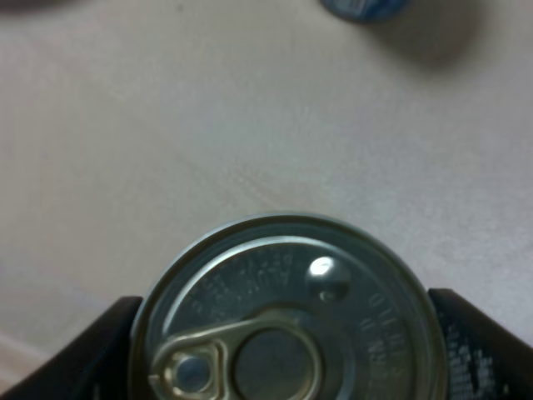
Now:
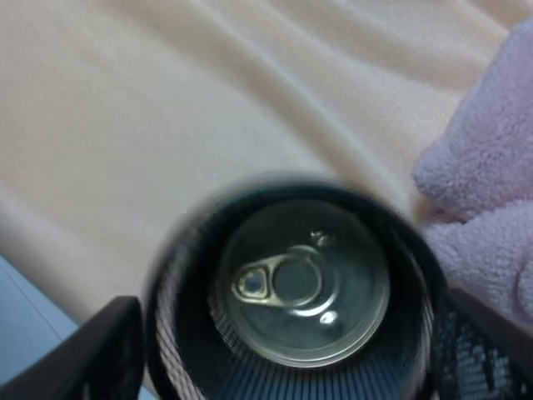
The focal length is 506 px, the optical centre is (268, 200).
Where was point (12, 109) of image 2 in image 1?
out of view
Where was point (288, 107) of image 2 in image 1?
out of view
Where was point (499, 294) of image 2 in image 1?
out of view
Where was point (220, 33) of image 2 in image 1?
out of view
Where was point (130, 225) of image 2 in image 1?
out of view
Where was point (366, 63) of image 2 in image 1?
out of view
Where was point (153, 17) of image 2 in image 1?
out of view
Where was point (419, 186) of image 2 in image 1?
out of view
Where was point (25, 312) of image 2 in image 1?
out of view
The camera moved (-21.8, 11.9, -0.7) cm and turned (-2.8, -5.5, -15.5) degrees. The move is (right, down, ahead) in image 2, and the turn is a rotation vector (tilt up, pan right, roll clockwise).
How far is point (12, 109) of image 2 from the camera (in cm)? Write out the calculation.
In image 1: out of view, so can't triangulate
Estimated depth ~ 24.7 cm
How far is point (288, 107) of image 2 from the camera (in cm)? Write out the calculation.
In image 1: out of view, so can't triangulate
Estimated depth ~ 23.8 cm
